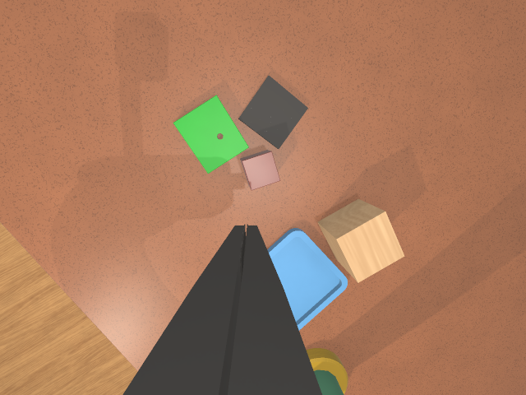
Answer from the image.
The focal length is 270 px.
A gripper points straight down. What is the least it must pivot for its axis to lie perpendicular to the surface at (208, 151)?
Approx. 0°.
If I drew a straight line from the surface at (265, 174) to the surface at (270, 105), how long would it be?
Approx. 3 inches.
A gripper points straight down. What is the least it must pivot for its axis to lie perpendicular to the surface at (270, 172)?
Approx. 0°.
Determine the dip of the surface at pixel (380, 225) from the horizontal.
Approx. 0°.
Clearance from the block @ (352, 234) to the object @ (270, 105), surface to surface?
Approx. 4 inches.
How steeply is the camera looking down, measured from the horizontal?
Approx. 75°.
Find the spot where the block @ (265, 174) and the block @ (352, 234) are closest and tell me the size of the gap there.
Approx. 3 inches.
